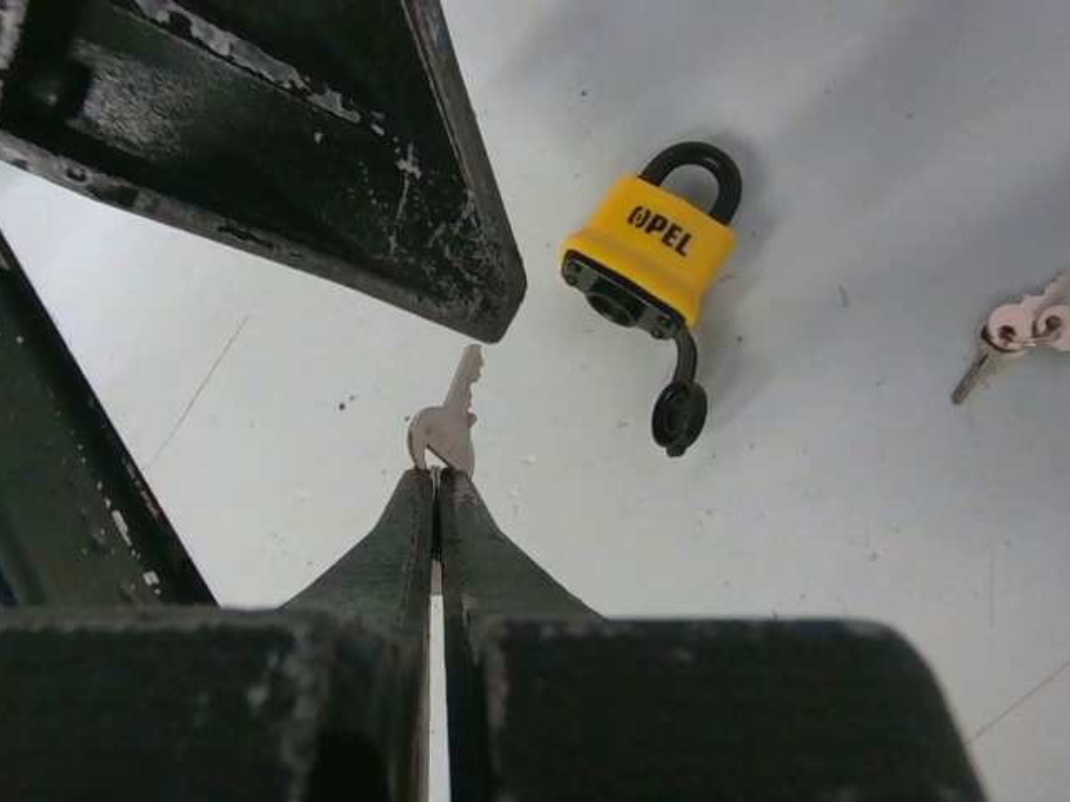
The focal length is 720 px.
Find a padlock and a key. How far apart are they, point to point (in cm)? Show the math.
Padlock: pixel (644, 258), depth: about 22.6 cm
Key: pixel (1062, 318), depth: about 21.8 cm
Difference across the image: about 12.8 cm
Depth difference = 22.6 - 21.8 = 0.8 cm
Straight-line distance = sqrt(difference across the image^2 + depth difference^2) = sqrt(12.8^2 + 0.8^2) = 12.8 cm
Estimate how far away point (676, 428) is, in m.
0.226
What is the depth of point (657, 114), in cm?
26.3
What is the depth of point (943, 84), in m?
0.241
